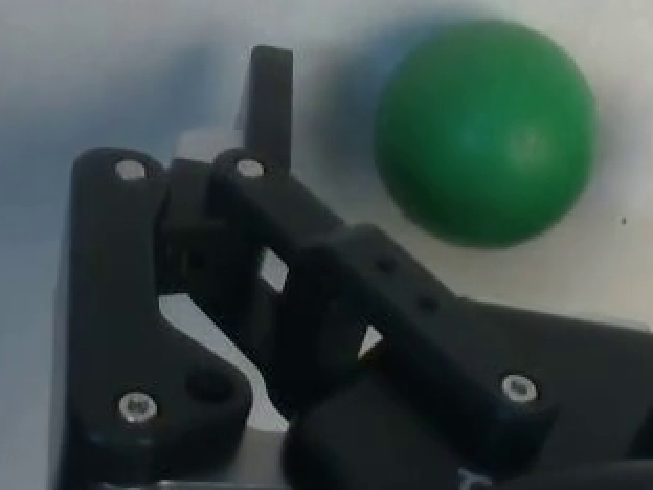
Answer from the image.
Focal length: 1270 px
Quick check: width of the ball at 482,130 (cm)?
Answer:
4.2 centimeters, roughly.
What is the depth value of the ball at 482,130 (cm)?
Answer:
Approximately 23.2 centimeters.
